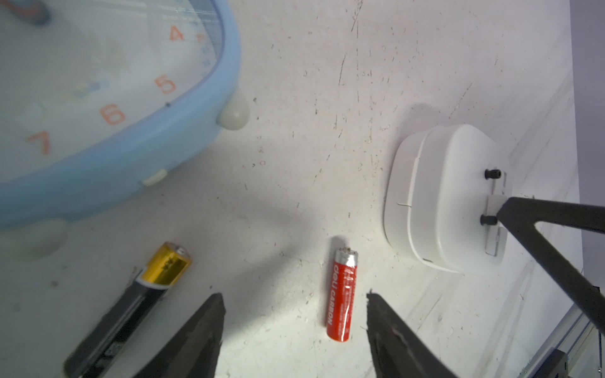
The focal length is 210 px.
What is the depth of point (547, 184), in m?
0.299
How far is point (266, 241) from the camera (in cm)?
11.6
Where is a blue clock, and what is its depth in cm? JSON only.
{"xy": [131, 157], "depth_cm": 5.2}
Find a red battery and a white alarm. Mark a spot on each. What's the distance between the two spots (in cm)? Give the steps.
Red battery: at (342, 294), depth ~ 12.7 cm
White alarm: at (441, 203), depth ~ 12.1 cm
Difference in the image plane ~ 7.6 cm
Depth difference = 12.7 - 12.1 = 0.6 cm
Total distance = sqrt(difference in the image plane**2 + depth difference**2) = sqrt(7.6**2 + 0.6**2) = 7.6 cm
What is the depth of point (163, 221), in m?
0.095
